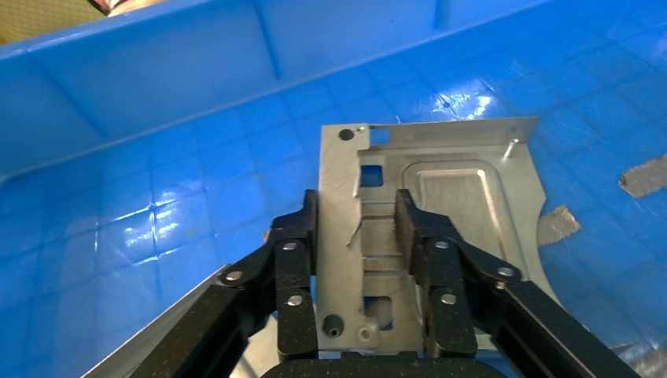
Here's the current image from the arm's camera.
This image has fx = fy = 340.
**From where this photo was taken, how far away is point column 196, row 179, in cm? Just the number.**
22.7

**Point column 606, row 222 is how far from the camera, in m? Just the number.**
0.183

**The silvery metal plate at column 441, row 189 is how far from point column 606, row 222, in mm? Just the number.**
90

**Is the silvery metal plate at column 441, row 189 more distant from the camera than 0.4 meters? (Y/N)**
N.

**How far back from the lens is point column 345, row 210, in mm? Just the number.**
159

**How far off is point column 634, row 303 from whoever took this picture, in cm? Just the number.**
16.1

